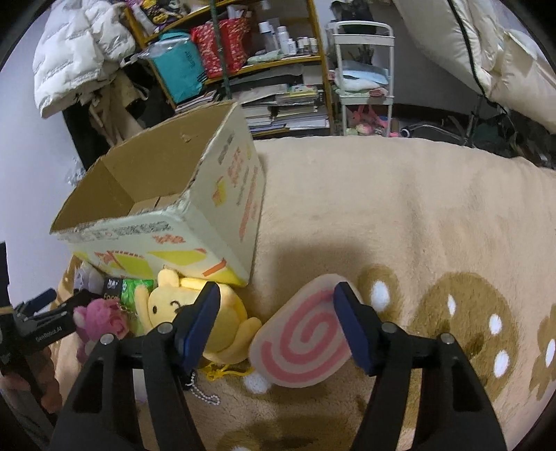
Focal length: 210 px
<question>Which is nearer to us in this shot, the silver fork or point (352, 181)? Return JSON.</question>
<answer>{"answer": null}</answer>
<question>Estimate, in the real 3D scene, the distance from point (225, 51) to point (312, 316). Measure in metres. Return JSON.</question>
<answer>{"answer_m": 0.875}</answer>
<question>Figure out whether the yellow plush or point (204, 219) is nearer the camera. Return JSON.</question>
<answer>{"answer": "point (204, 219)"}</answer>
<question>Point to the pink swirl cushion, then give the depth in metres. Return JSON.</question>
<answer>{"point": [306, 343], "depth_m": 0.108}</answer>
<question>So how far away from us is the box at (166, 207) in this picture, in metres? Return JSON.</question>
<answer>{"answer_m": 0.103}</answer>
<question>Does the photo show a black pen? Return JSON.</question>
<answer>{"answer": false}</answer>
